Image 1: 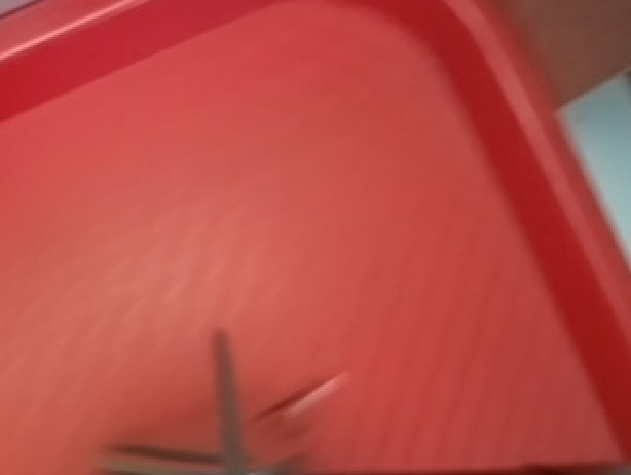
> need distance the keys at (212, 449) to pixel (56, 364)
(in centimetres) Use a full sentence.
The distance separating the keys at (212, 449) and pixel (56, 364) is roughly 4.7 centimeters.
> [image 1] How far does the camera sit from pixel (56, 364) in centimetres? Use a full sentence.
The range from the camera to pixel (56, 364) is 17.1 centimeters.
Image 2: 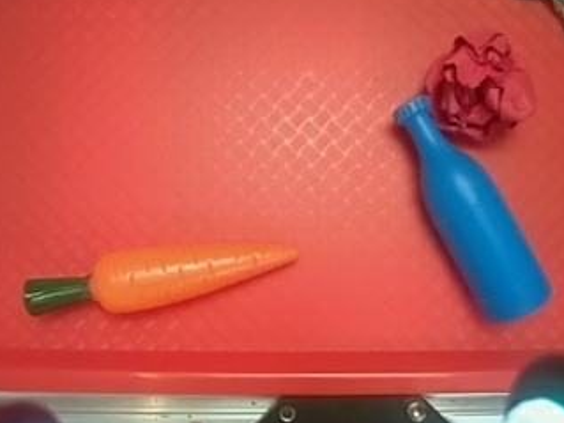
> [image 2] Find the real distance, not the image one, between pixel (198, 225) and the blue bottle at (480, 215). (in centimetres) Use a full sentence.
The 3D distance between pixel (198, 225) and the blue bottle at (480, 215) comes to 13.4 centimeters.
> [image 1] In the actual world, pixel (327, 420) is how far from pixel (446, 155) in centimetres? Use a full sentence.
distance from pixel (327, 420) to pixel (446, 155) is roughly 8.4 centimeters
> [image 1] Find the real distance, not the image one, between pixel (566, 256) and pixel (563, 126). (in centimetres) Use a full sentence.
The actual distance between pixel (566, 256) and pixel (563, 126) is close to 3.6 centimeters.
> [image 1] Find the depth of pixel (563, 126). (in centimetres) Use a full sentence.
The camera is separated from pixel (563, 126) by 19.2 centimeters.
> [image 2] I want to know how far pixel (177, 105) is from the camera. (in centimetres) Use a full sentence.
The estimated depth of pixel (177, 105) from the camera is 29.5 centimeters.
